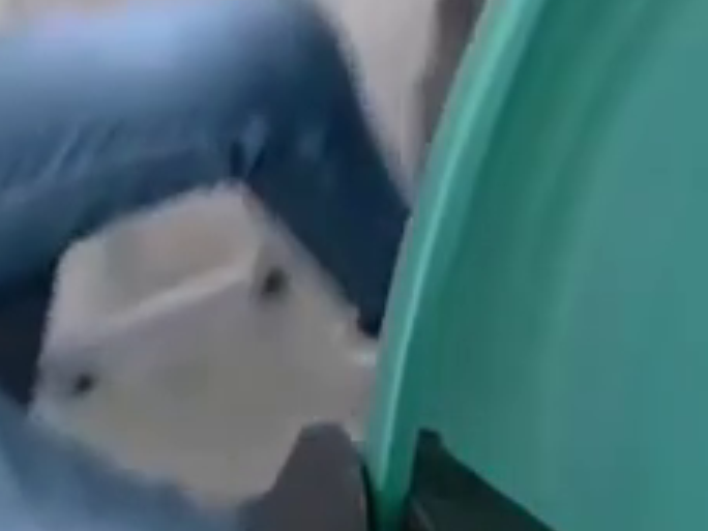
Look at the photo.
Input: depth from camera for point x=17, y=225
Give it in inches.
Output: 26.7 inches.
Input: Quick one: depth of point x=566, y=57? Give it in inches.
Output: 4.8 inches.
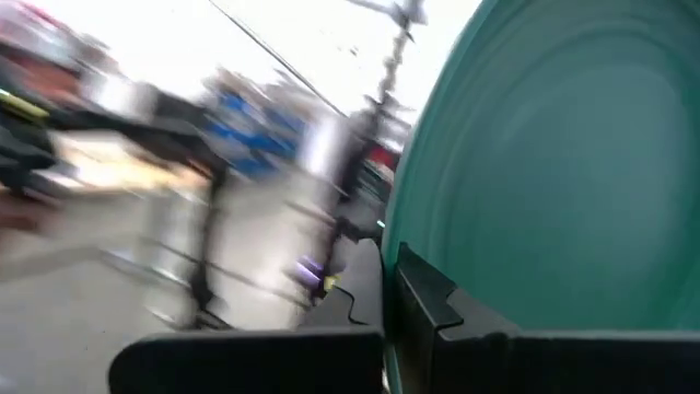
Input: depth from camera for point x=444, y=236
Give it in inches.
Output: 5.4 inches.
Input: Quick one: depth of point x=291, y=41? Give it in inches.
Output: 144.1 inches.
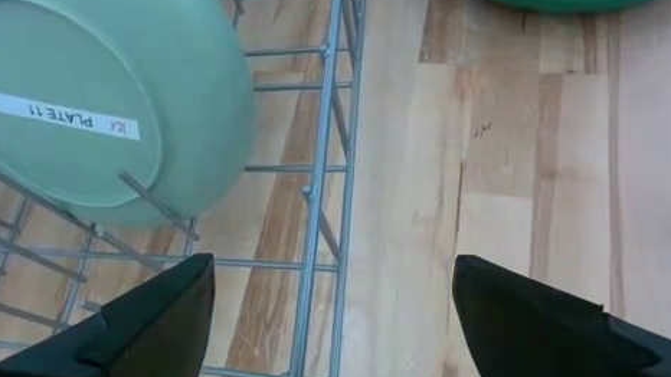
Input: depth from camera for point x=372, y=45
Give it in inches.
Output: 15.5 inches.
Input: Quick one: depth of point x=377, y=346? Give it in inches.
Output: 11.6 inches.
